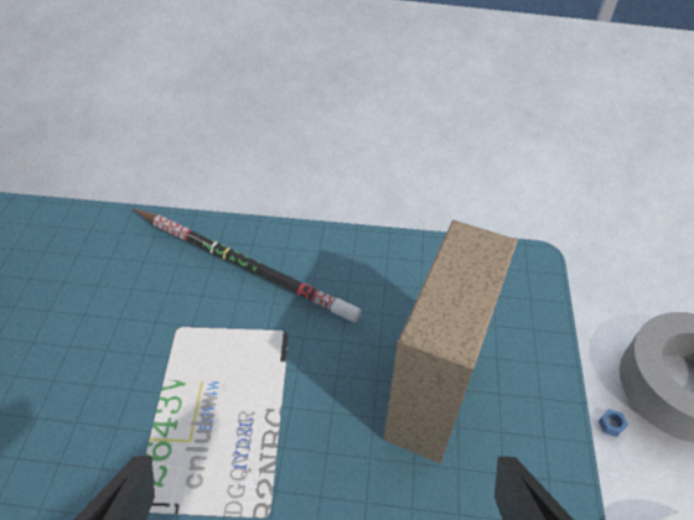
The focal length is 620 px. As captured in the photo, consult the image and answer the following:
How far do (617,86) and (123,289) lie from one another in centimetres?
35.3

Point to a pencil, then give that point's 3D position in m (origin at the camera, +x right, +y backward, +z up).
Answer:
[255, 268], at (-0.046, -0.312, -0.004)

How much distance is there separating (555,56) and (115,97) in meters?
0.316

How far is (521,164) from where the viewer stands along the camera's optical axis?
37.8cm

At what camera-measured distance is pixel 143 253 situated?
1.067 feet

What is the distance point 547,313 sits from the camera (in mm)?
305

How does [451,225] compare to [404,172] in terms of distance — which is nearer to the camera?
[451,225]

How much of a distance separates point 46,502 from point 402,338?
0.160m

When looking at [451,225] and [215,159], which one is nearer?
[451,225]

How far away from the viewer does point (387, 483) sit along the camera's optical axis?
0.820 feet

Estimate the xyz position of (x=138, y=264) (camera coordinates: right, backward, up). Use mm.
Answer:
(-110, -320, -2)

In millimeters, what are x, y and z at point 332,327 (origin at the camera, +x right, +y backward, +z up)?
(-7, -297, -33)

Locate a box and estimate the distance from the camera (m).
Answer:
(445,338), 0.201 m

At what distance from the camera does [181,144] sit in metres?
0.386

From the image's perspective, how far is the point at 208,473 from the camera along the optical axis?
25.0 cm

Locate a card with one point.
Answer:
[218, 422]

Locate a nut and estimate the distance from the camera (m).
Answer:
[617, 419], 0.270 m

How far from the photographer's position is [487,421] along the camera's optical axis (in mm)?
268

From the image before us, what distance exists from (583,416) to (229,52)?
34.4 centimetres

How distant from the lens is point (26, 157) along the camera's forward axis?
0.376 metres

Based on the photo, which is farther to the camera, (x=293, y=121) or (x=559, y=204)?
(x=293, y=121)
